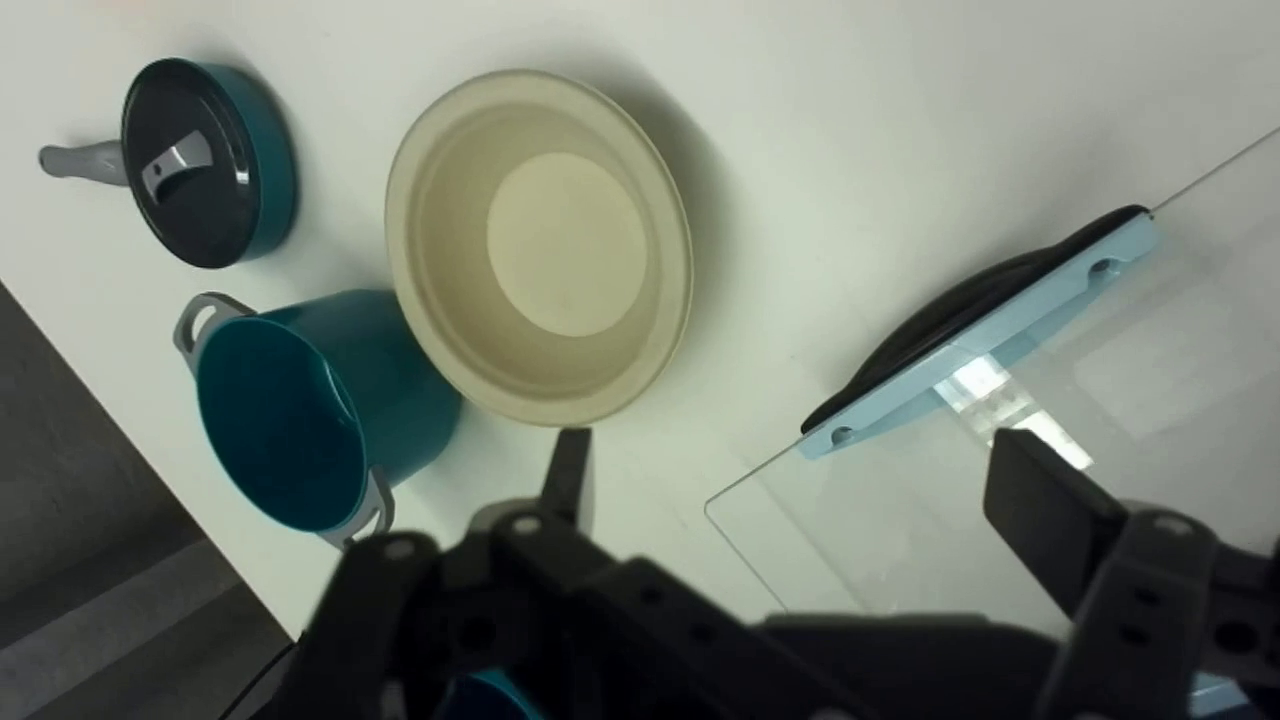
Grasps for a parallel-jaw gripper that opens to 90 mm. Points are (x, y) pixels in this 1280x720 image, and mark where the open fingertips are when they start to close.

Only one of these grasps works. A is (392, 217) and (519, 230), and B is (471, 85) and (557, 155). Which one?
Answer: A

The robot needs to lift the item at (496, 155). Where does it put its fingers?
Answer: [[494, 60], [533, 177]]

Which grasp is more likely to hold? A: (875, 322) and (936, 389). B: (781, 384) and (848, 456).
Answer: A

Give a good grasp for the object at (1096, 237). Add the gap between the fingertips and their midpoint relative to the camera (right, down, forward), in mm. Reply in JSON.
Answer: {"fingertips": [[916, 283], [989, 365]], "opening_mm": 40, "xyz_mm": [115, -13, 271]}

